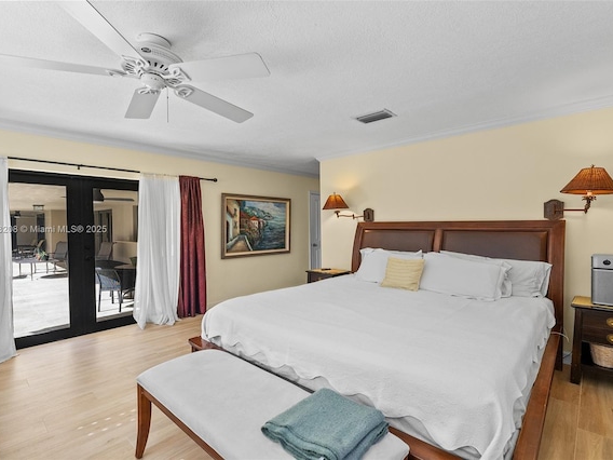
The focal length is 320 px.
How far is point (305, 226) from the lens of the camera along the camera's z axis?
6608 mm

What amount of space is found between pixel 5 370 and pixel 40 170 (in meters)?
2.05

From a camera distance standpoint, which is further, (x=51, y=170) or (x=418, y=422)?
(x=51, y=170)

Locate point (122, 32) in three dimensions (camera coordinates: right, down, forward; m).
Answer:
(-1.04, -1.11, 1.85)

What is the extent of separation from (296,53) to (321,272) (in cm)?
311

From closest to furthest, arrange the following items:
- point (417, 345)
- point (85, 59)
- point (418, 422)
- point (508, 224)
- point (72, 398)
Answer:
point (418, 422), point (417, 345), point (85, 59), point (72, 398), point (508, 224)

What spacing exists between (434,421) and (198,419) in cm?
107

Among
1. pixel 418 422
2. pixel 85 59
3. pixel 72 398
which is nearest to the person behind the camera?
pixel 418 422

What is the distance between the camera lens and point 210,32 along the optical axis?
1.86m

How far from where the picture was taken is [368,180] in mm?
4581

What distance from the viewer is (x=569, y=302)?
9.91ft

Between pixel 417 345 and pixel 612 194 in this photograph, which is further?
pixel 612 194

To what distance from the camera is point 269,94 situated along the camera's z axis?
8.98 ft

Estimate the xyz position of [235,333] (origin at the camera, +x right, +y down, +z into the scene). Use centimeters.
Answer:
(-52, 76, 240)

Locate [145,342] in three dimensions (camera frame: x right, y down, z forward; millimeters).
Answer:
(-1859, 1301, 3777)

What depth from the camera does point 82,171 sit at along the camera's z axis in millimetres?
3919

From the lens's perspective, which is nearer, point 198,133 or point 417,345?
point 417,345

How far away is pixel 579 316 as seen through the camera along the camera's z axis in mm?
2620

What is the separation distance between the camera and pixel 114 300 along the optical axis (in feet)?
14.2

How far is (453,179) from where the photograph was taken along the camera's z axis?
12.3 ft

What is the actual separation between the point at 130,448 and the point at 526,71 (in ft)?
12.1

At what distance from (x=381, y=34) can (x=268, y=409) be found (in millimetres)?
2116

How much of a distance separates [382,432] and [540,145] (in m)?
3.18
